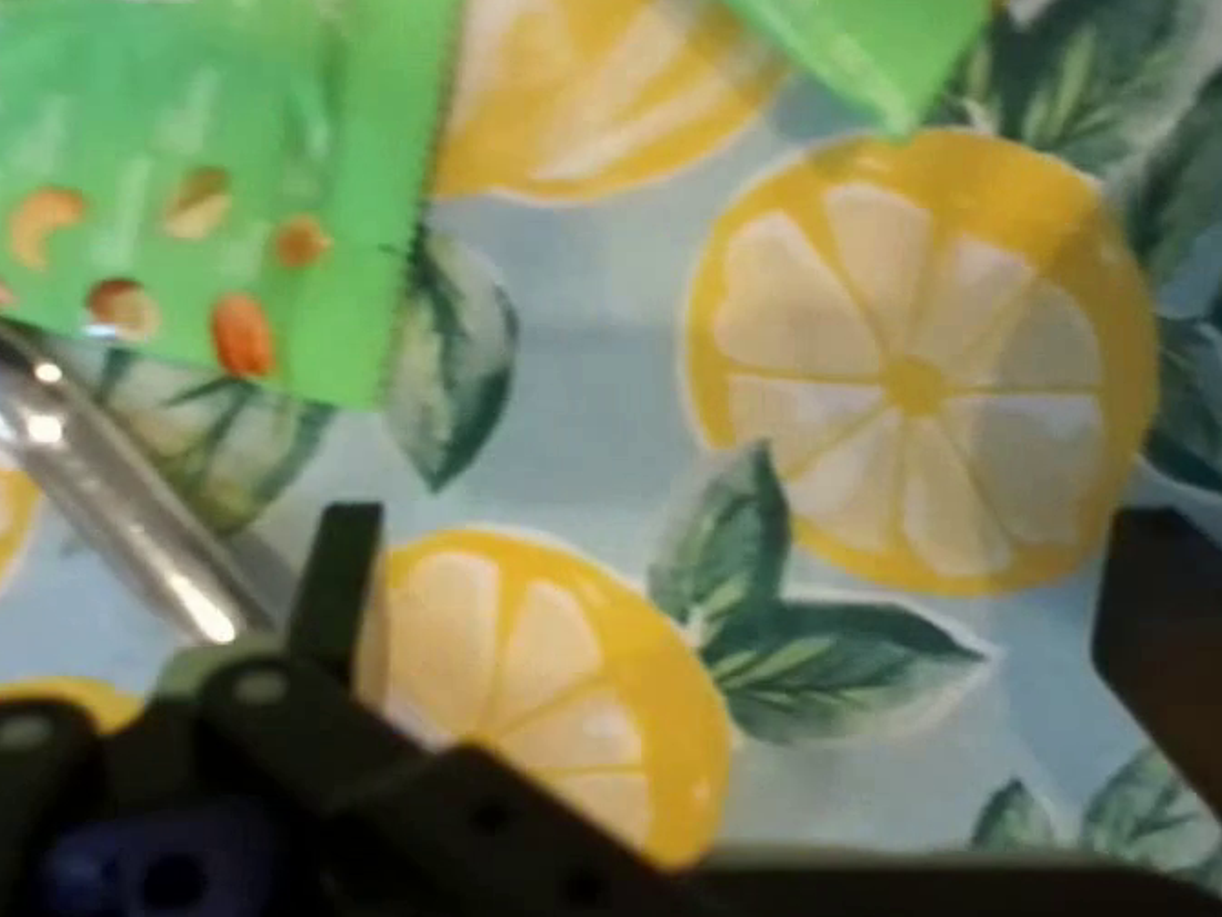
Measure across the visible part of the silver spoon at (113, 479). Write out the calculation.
Real size ≈ 1.7 cm
Edges: (70, 523), (142, 451)
Apparent size = sqrt((142 - 70)^2 + (523 - 451)^2) = 102 px
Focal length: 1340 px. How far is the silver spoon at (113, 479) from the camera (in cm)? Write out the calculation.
Depth = focal length * real size / apparent size = 1340 * 1.7 / 102 = 22.3 cm
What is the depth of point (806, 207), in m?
0.21
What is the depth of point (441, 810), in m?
0.09
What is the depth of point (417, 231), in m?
0.21
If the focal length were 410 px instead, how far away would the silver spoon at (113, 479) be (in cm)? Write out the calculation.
Depth = focal length * real size / apparent size = 410 * 1.7 / 102 = 6.8 cm
